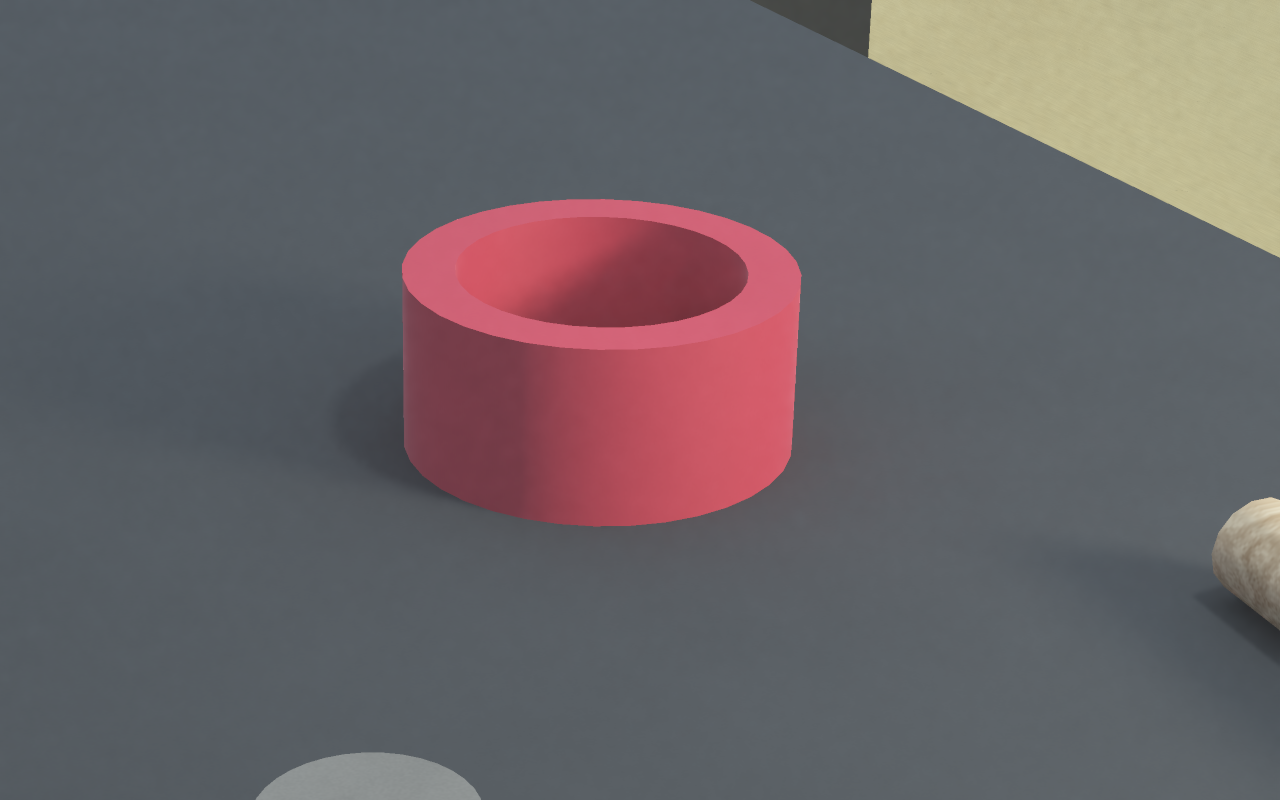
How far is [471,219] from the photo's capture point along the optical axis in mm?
733

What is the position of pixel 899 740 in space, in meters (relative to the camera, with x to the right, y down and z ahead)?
(0.056, 0.074, 0.589)

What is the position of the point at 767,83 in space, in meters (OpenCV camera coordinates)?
(0.047, -0.117, 1.000)

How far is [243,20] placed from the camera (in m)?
1.05

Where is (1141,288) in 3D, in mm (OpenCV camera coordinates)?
(153, -34, 828)

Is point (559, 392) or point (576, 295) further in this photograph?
point (576, 295)

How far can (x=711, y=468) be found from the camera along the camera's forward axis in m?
0.68

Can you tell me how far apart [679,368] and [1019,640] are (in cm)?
10.6

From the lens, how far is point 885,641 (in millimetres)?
628

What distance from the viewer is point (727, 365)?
0.67 metres

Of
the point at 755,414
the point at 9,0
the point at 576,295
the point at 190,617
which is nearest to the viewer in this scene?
the point at 190,617

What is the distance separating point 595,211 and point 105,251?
7.00 inches

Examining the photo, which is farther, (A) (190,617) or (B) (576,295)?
(B) (576,295)

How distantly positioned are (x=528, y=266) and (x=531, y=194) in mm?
154

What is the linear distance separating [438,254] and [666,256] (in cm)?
6.6

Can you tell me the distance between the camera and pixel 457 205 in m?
0.88

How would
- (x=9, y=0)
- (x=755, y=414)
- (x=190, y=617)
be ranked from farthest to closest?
1. (x=9, y=0)
2. (x=755, y=414)
3. (x=190, y=617)

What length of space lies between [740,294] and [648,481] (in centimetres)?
5.5

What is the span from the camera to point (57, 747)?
57.7 cm

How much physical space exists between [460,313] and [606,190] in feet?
0.74

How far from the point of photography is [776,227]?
2.844 feet

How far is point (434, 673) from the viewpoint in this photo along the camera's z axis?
609mm
